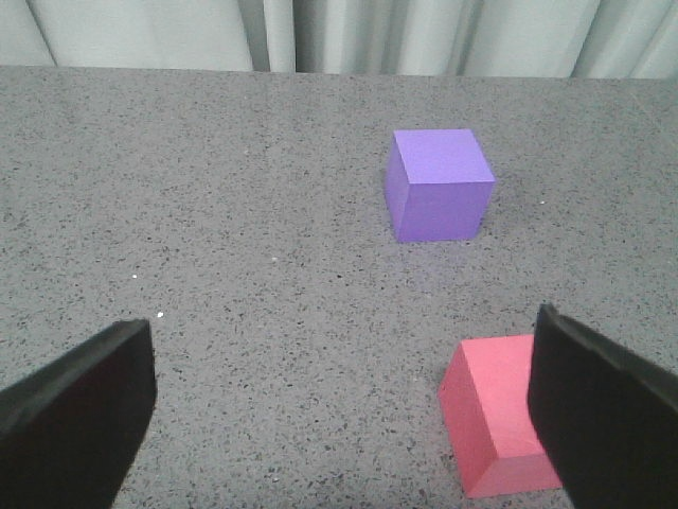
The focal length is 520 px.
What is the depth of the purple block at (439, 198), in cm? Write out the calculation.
Physical span ≈ 8.3 cm
Edges: (439, 129), (439, 240)
Span in pixels = 240 − 129 = 111 px
Distance from the camera = focal length × physical span ÷ span in pixels = 520 × 8.3 ÷ 111 = 38.9 cm
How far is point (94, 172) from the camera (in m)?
0.427
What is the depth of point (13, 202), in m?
0.398
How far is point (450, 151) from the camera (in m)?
0.377
